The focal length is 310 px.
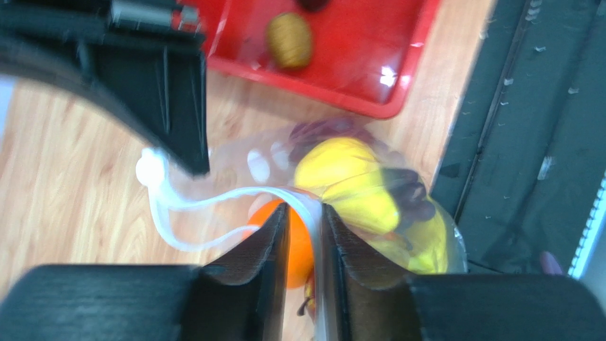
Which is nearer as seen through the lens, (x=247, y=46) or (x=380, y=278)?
(x=380, y=278)

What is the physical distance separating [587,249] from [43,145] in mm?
778

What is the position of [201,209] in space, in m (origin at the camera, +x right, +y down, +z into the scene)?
(-0.151, 0.051, 0.438)

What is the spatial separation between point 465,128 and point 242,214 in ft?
1.00

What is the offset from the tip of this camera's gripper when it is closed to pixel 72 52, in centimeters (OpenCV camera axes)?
(-12.1, -8.2, 0.9)

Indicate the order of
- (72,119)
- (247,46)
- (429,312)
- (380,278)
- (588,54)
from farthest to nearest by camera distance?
(72,119), (247,46), (588,54), (380,278), (429,312)

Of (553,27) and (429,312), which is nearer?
(429,312)

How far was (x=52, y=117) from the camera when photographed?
51.1 cm

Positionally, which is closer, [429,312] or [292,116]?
[429,312]

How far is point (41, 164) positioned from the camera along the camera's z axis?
20.35 inches

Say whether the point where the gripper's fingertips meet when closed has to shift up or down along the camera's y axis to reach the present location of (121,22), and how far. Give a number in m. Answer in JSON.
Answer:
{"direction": "up", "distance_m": 0.098}

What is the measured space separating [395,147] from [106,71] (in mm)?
298

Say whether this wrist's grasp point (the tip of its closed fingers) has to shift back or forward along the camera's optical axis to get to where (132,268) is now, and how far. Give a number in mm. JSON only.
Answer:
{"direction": "back", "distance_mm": 115}

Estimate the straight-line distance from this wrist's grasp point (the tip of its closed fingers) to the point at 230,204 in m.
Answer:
0.30

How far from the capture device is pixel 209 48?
16.67 inches

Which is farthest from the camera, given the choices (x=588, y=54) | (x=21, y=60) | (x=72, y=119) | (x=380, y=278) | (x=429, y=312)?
(x=72, y=119)

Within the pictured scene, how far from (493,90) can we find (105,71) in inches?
14.77

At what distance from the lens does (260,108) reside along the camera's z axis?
1.365 ft

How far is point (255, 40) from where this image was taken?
1.356 feet

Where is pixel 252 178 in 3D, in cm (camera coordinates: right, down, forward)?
(-7.4, 0.6, 41.9)

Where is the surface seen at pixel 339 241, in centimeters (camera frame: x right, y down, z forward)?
(1.0, 2.2, 9.9)

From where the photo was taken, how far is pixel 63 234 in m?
0.50

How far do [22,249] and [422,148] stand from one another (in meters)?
0.67

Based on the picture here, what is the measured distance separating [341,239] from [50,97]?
24.45 inches

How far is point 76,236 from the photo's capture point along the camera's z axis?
1.629ft

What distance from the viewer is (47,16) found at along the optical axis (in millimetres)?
143

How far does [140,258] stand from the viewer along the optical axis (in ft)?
1.52
